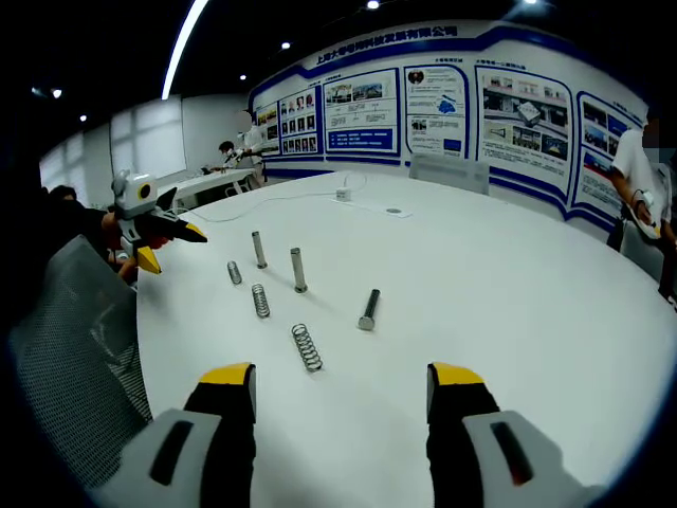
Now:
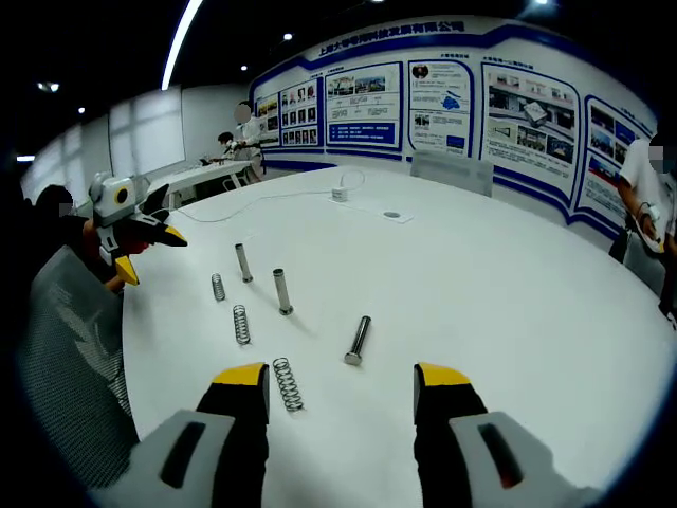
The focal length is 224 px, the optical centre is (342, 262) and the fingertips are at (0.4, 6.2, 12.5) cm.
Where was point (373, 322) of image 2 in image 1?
[381, 295]
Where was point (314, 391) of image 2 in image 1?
[332, 354]
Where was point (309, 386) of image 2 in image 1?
[326, 351]
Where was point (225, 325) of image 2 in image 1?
[244, 303]
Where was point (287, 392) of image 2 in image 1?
[306, 354]
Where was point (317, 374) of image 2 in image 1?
[334, 338]
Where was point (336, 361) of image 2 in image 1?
[351, 327]
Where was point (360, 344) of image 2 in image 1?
[372, 310]
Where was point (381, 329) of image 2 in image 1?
[389, 301]
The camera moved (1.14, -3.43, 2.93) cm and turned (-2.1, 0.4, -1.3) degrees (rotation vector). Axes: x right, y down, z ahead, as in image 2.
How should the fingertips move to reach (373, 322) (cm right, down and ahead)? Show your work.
In image 1: (381, 295)
Lens distortion: small
Corrected for the turn = (381, 295) rotated by (2.1, -0.4, 1.3) degrees = (379, 287)
Shift in y = 287 − 322 = -35 px
Pixels from centre = 287 − 262 = 25 px
Depth = (focal length × move down − pixels from centre × move ahead) ÷ shift = (224 × (-3.43) − 25 × 2.93) ÷ (-35) = (-768.32 − 73.25) ÷ (-35) = -841.57 ÷ (-35) = 24.0 cm
Right of the camera ≈ 3.4 cm
Down from the camera ≈ 6.6 cm
Offset = (right, down, depth) − fingertips = (3.4, 6.6, 24.0) − (0.4, 6.2, 12.5) = (3.0, 0.4, 11.5) cm
Would closing now pinch that exact spot? no
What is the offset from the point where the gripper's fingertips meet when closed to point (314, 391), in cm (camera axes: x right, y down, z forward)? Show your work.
In image 1: (332, 354)
Lens distortion: too large to triangulate
Estimated depth ≈ 17.2 cm
Right of the camera ≈ -2.4 cm
Down from the camera ≈ 11.3 cm
Offset = (right, down, depth) − fingertips = (-2.4, 11.3, 17.2) − (0.4, 6.2, 12.5) = (-2.8, 5.1, 4.7) cm
Would closing now pinch that exact spot? no
